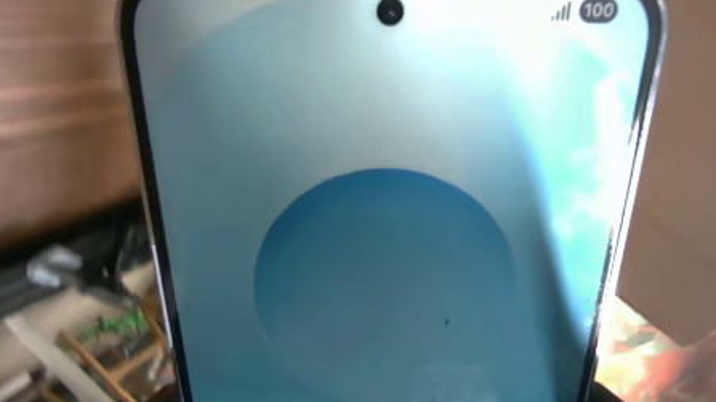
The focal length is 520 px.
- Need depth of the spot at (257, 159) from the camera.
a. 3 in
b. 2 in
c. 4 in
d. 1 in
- a.
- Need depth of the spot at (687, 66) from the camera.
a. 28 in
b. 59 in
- a.
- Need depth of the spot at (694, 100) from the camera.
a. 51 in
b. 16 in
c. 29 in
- c.
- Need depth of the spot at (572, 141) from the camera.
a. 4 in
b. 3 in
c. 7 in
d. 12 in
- b.
